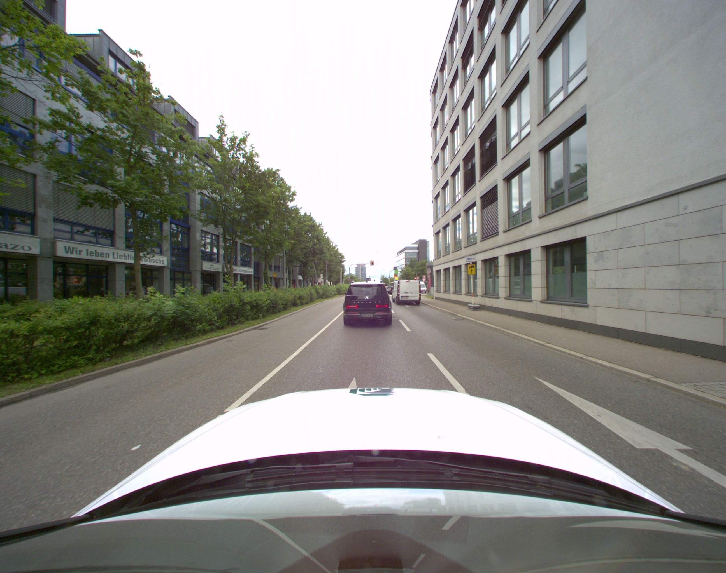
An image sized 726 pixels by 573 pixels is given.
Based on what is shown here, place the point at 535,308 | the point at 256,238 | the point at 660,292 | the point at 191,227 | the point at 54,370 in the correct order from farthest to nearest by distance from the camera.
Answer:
the point at 256,238 > the point at 191,227 > the point at 535,308 > the point at 660,292 > the point at 54,370

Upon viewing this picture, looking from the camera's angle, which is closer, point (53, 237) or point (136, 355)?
point (136, 355)

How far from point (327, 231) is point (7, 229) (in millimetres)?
43240

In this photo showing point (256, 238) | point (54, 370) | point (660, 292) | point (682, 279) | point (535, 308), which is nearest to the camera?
point (54, 370)

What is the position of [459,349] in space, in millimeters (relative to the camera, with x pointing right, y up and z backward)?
(2161, -1516, -6443)

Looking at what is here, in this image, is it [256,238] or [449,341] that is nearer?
[449,341]

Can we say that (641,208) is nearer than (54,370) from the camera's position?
No

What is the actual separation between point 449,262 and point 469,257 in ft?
19.3

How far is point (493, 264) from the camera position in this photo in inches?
594

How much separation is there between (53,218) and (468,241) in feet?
73.5

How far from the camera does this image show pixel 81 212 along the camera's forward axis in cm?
1437

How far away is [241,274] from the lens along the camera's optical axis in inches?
1262

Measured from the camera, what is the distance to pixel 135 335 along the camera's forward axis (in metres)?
6.39

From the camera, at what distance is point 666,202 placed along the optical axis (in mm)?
5780

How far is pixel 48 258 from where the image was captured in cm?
1279

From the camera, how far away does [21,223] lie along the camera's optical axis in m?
11.9

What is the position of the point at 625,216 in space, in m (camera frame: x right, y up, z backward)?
(6.35, 1.68, -6.71)

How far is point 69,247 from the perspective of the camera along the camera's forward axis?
13557 millimetres

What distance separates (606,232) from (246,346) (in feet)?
33.4

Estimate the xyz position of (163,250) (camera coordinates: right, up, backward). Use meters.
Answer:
(-15.02, 2.52, -19.97)

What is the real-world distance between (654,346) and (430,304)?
14470 millimetres

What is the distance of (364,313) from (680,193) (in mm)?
8189

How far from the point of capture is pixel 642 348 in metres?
5.90
